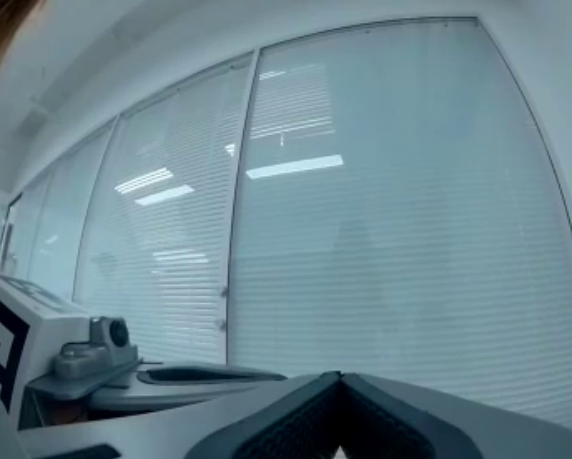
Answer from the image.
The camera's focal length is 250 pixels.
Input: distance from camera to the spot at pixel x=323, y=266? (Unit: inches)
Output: 27.4 in.
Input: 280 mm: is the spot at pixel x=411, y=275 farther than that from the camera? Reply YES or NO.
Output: YES.
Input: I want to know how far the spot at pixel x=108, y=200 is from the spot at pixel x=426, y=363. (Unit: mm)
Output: 1577 mm.
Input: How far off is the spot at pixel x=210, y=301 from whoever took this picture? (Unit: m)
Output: 0.811 m.
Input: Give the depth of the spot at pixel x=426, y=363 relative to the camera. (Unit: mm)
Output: 518 mm.
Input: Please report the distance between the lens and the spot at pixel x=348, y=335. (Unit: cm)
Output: 61.6 cm.
